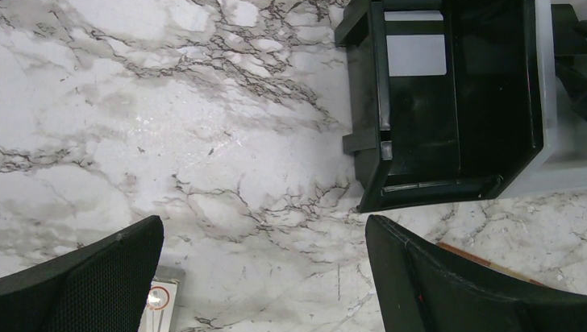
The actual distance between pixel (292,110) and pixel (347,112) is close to 49 mm.
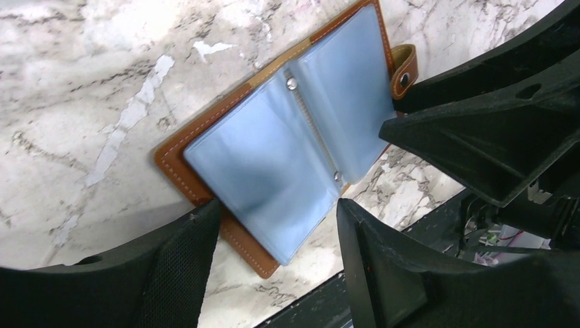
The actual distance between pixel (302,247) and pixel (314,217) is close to 30 mm.
